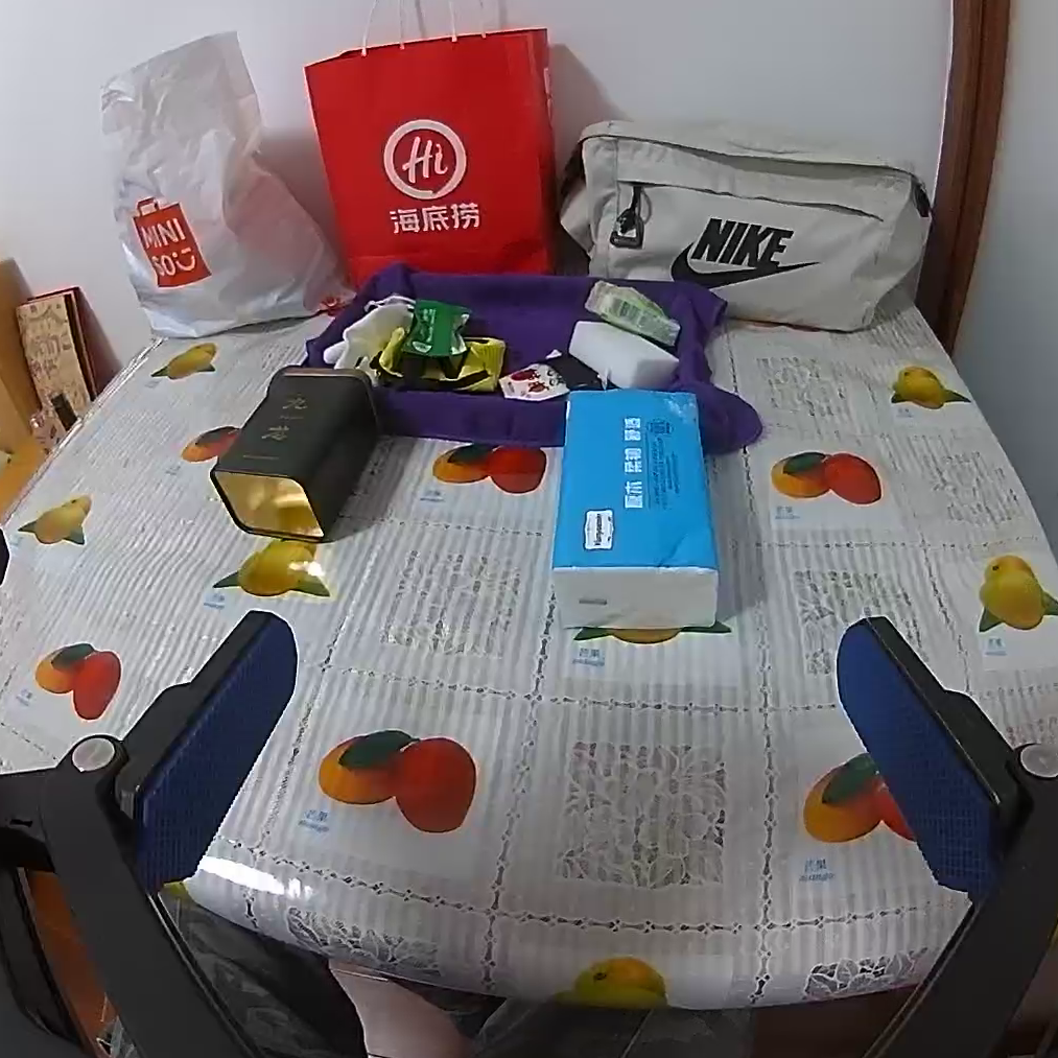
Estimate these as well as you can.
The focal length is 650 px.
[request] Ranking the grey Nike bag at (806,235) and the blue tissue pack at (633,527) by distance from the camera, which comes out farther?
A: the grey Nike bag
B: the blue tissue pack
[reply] A
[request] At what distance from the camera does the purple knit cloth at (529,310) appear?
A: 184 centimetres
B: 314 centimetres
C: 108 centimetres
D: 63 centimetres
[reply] D
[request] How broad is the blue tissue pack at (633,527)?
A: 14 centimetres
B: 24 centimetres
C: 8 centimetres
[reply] C
